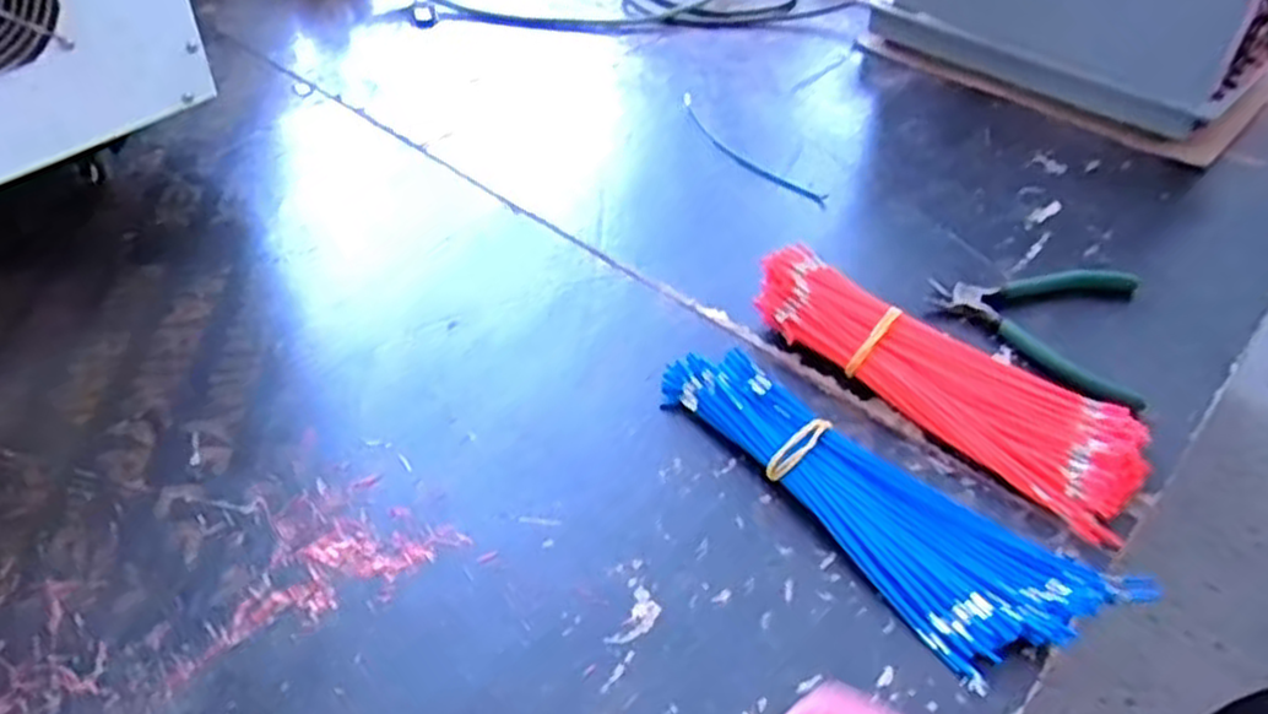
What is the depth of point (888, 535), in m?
0.490
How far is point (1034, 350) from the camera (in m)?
0.619
